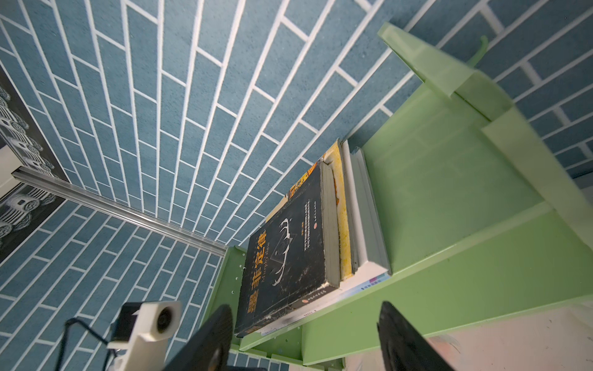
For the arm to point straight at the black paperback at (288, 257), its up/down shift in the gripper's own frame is 8 cm down.
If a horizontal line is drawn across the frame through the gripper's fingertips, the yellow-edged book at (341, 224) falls above it.
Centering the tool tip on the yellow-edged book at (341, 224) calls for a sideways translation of 4 cm right.
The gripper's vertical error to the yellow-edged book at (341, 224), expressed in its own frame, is 4 cm down.
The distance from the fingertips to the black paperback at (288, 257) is 14 cm.
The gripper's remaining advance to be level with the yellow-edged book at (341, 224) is 12 cm.
